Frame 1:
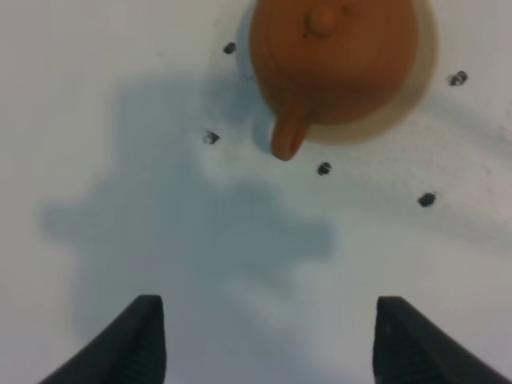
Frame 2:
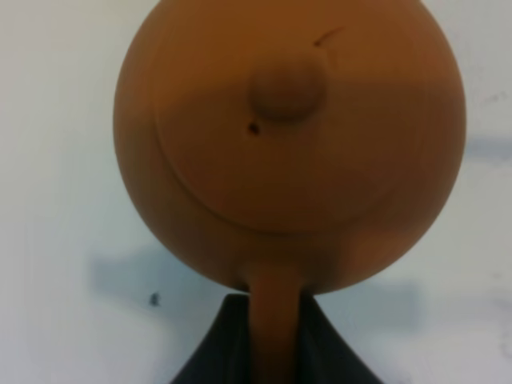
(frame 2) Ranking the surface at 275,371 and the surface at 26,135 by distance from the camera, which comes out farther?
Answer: The surface at 26,135.
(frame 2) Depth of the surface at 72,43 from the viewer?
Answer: 31.4 cm.
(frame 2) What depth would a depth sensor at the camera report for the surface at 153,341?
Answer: 29.3 cm.
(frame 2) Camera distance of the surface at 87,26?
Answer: 31.0 cm.
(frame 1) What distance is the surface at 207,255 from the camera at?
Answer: 33.0 cm.
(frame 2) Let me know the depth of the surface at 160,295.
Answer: 29.1 cm.
